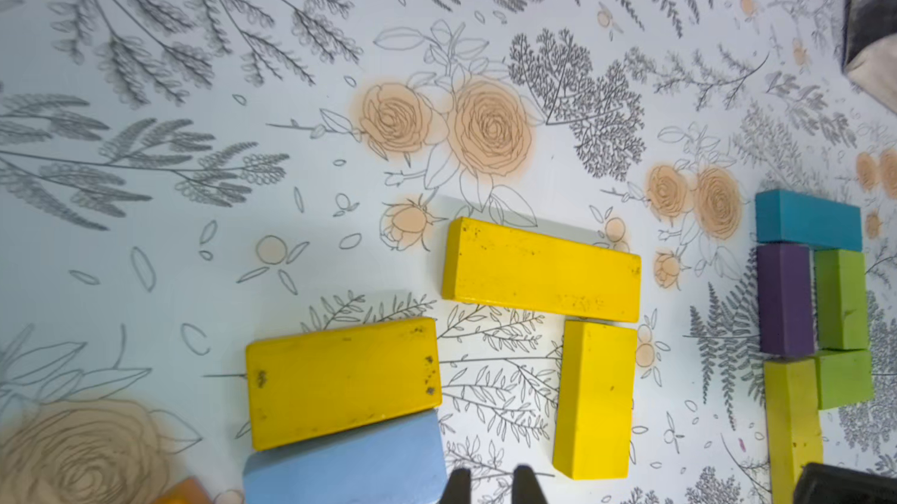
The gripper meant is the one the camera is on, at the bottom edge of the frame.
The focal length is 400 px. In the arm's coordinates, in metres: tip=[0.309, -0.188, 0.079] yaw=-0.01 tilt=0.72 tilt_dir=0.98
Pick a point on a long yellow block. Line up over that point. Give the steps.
Long yellow block: at (505, 266)
Going straight down, the gripper lands at: (423, 428)
Error right in the image ≈ 0.031 m
Error up in the image ≈ 0.054 m
Image right, in the arm's axes = (cos(yaw), sin(yaw)) = (cos(-0.01), sin(-0.01)) = (1.000, -0.010)
Image up, in the arm's axes = (-sin(yaw), cos(yaw)) = (0.010, 1.000)
Move = error right × image right + error up × image up = 0.031 × (1.000, -0.010) + 0.054 × (0.010, 1.000) = (0.032, 0.054) m
Goal = tip + move = (0.309, -0.188) + (0.032, 0.054) = (0.341, -0.134) m
Distance to move = √(0.032² + 0.054²) = 0.063 m
Lined up to begin with (within 0.02 m)? 0.063 ≥ 0.02, so no
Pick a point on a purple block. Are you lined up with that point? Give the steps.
Purple block: at (784, 258)
Going straight down, the gripper lands at: (423, 428)
Error right in the image ≈ 0.213 m
Error up in the image ≈ 0.065 m
Image right, in the arm's axes = (cos(yaw), sin(yaw)) = (cos(-0.01), sin(-0.01)) = (1.000, -0.010)
Image up, in the arm's axes = (-sin(yaw), cos(yaw)) = (0.010, 1.000)
Move = error right × image right + error up × image up = 0.213 × (1.000, -0.010) + 0.065 × (0.010, 1.000) = (0.214, 0.063) m
Goal = tip + move = (0.309, -0.188) + (0.214, 0.063) = (0.523, -0.125) m
Distance to move = √(0.214² + 0.063²) = 0.223 m
Lined up (within 0.02 m)? 0.223 ≥ 0.02, so no
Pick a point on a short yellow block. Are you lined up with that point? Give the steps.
Short yellow block: at (596, 373)
Going straight down, the gripper lands at: (423, 428)
Error right in the image ≈ 0.076 m
Error up in the image ≈ 0.013 m
Image right, in the arm's axes = (cos(yaw), sin(yaw)) = (cos(-0.01), sin(-0.01)) = (1.000, -0.010)
Image up, in the arm's axes = (-sin(yaw), cos(yaw)) = (0.010, 1.000)
Move = error right × image right + error up × image up = 0.076 × (1.000, -0.010) + 0.013 × (0.010, 1.000) = (0.076, 0.012) m
Goal = tip + move = (0.309, -0.188) + (0.076, 0.012) = (0.385, -0.176) m
Distance to move = √(0.076² + 0.012²) = 0.077 m
Lined up (within 0.02 m)? 0.077 ≥ 0.02, so no
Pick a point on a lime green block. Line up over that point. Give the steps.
Lime green block: at (839, 266)
Going straight down, the gripper lands at: (423, 428)
Error right in the image ≈ 0.271 m
Error up in the image ≈ 0.063 m
Image right, in the arm's axes = (cos(yaw), sin(yaw)) = (cos(-0.01), sin(-0.01)) = (1.000, -0.010)
Image up, in the arm's axes = (-sin(yaw), cos(yaw)) = (0.010, 1.000)
Move = error right × image right + error up × image up = 0.271 × (1.000, -0.010) + 0.063 × (0.010, 1.000) = (0.272, 0.060) m
Goal = tip + move = (0.309, -0.188) + (0.272, 0.060) = (0.581, -0.128) m
Distance to move = √(0.272² + 0.060²) = 0.279 m
Lined up to begin with (within 0.02 m)? 0.279 ≥ 0.02, so no
